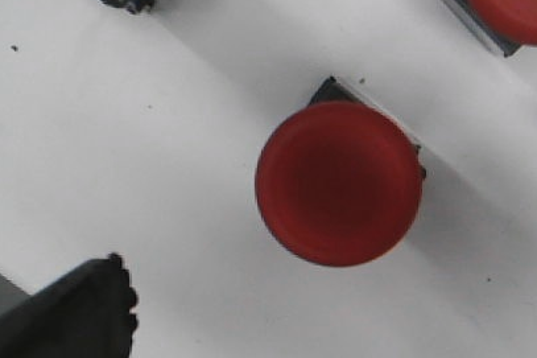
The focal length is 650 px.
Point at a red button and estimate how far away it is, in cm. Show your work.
Pixel: (338, 184)
Edges: (266, 148), (412, 221)
Size in the image = sqrt((412 - 266)^2 + (221 - 148)^2) = 163 px
Actual size: about 3.7 cm
Distance = focal length * actual size / size in the image = 650 * 3.7 / 163 = 14.8 cm
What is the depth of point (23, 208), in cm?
22.6
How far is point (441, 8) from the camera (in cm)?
21.2
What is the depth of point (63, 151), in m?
0.223
